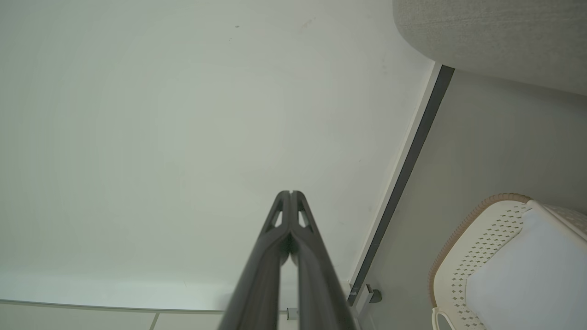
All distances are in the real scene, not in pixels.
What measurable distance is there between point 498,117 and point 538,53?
41.2 cm

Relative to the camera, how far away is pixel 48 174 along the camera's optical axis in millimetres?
689

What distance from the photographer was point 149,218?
803 millimetres

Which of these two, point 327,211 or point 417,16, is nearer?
point 417,16

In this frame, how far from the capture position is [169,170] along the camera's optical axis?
72.3cm

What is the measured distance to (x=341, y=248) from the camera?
95.1cm

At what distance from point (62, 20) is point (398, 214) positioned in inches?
44.30

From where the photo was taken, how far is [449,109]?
64.6 cm

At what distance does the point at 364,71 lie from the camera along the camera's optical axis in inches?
24.64

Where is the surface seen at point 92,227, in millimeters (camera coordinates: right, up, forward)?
(-756, -233, 804)

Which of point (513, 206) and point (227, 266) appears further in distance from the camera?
point (227, 266)

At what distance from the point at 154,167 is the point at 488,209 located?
848 mm

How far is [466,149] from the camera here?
0.573 meters

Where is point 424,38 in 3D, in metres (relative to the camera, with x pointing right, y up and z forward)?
(0.174, 0.168, 0.305)

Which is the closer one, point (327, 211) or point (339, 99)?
point (339, 99)

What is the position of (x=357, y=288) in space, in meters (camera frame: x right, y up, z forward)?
(0.313, -0.606, 1.053)

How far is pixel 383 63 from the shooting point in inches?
24.39

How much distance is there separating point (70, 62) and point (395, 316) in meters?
1.274

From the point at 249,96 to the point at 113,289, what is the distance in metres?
1.104

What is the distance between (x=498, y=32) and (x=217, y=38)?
555mm

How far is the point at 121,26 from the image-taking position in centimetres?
53.6

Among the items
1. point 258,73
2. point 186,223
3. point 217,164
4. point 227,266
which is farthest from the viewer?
point 227,266

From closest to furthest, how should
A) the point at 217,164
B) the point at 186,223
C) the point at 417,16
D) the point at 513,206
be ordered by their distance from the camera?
the point at 417,16 < the point at 513,206 < the point at 217,164 < the point at 186,223
